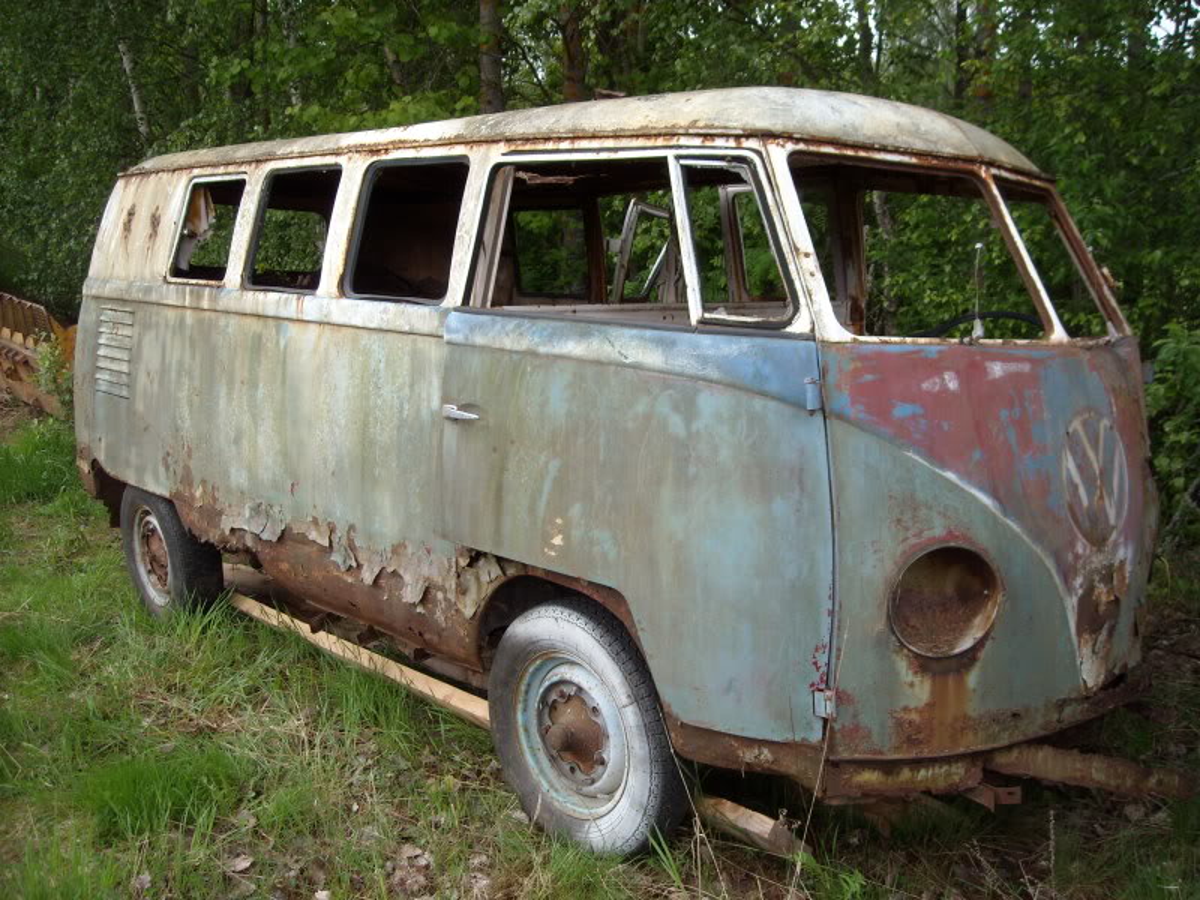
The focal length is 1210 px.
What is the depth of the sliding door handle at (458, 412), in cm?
299.8
